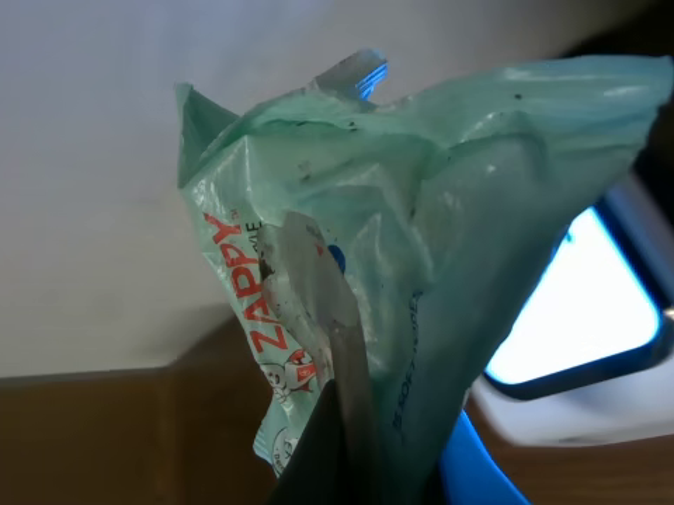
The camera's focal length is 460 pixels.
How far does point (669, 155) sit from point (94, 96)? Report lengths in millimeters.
approx. 216 mm

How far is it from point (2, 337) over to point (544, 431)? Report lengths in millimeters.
approx. 496 mm

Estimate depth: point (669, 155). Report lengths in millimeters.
approx. 167 mm

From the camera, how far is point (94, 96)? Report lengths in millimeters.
approx. 167 mm

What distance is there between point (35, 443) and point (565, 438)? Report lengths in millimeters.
approx. 804 mm

